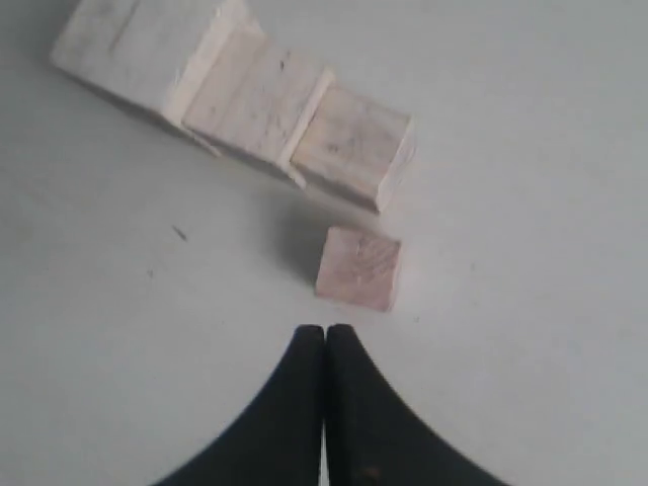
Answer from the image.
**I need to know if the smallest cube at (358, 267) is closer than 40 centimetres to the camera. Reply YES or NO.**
YES.

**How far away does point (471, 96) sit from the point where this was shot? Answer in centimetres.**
Roughly 30.3 centimetres.

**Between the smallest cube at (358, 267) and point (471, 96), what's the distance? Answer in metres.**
Roughly 0.133 metres.

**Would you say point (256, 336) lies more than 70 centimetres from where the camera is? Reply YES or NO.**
NO.

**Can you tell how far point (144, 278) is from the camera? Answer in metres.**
Roughly 0.322 metres.

